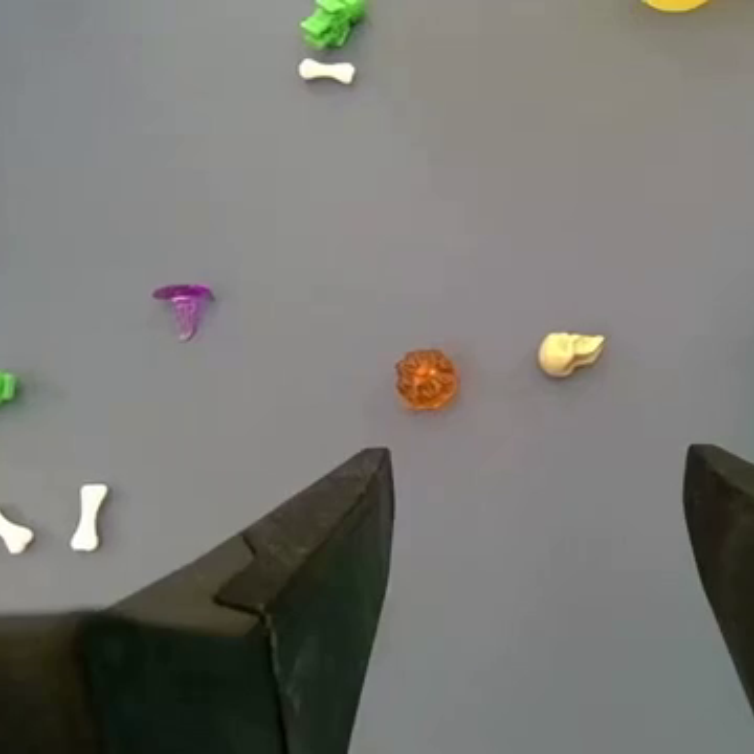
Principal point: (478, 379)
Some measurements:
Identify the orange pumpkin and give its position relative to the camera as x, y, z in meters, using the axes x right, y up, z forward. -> (-0.019, -0.002, 0.258)
